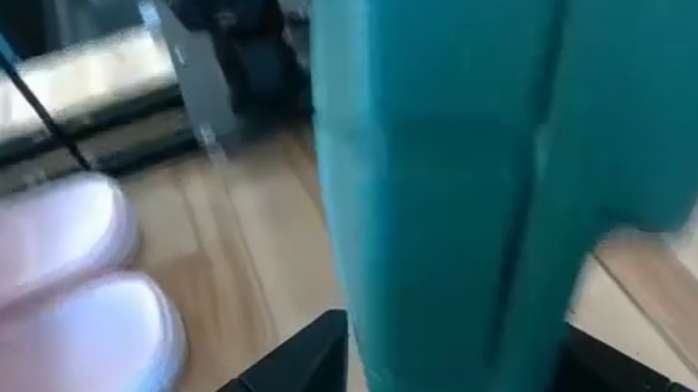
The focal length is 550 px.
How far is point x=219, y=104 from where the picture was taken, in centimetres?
~41 cm
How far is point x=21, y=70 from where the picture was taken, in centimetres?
~52 cm
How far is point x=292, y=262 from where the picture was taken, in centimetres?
~35 cm
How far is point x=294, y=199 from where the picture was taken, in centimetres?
~38 cm
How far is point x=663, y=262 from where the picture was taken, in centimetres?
~30 cm
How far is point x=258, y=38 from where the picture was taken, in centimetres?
~39 cm
